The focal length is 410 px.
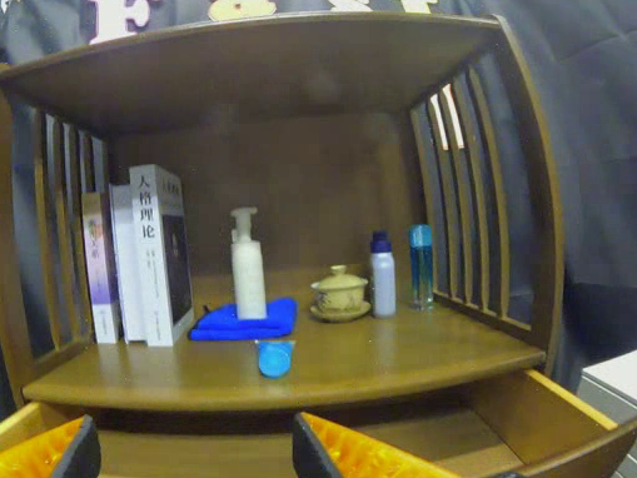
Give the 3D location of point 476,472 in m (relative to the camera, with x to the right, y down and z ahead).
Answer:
(0.178, 0.248, 0.318)

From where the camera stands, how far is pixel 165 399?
1.037 feet

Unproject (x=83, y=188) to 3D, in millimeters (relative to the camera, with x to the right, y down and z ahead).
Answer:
(-337, -89, 522)

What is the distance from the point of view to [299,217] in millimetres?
682

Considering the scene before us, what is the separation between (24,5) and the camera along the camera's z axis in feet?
3.120

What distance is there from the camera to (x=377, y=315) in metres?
0.588

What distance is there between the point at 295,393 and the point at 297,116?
1.660 feet

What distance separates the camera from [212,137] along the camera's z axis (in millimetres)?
658

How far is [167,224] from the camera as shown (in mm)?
511

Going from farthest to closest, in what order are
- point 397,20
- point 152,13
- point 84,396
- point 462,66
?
1. point 152,13
2. point 462,66
3. point 397,20
4. point 84,396

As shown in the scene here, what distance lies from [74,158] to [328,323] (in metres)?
0.449

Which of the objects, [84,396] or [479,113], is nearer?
[84,396]

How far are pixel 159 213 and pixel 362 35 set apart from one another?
0.343 meters

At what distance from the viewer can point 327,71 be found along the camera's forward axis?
1.564ft

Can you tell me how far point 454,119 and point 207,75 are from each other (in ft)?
1.139

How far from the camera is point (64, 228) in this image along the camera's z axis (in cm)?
43.4

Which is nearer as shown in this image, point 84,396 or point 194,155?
point 84,396

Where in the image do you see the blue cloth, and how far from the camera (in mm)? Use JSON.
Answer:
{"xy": [219, 325], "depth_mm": 520}
